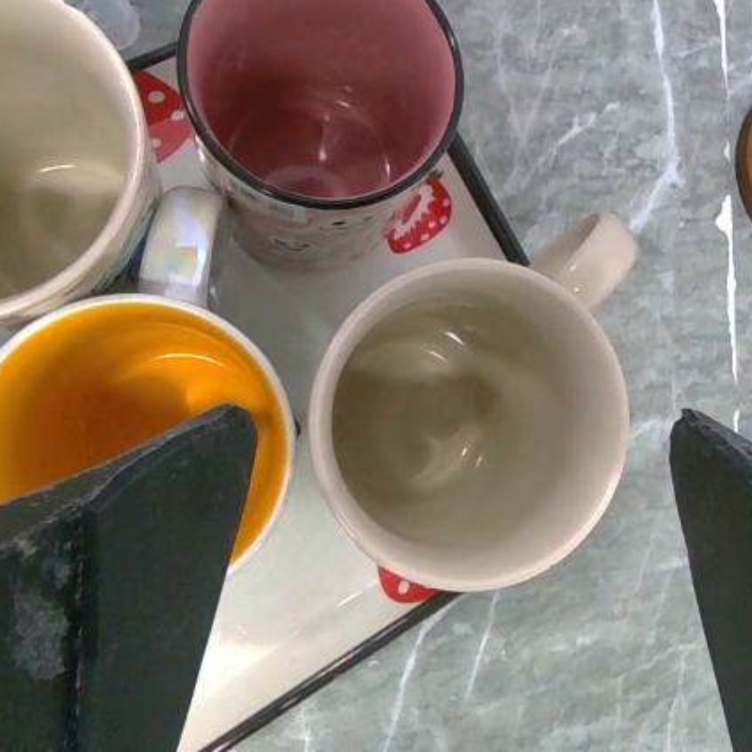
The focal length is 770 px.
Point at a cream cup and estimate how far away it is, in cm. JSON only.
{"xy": [475, 422], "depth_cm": 33.8}
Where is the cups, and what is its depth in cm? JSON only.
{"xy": [120, 406], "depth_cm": 30.7}
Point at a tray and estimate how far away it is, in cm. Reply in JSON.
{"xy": [278, 619], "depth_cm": 32.4}
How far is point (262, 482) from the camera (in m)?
0.232
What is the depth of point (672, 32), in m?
0.410
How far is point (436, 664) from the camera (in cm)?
34.4
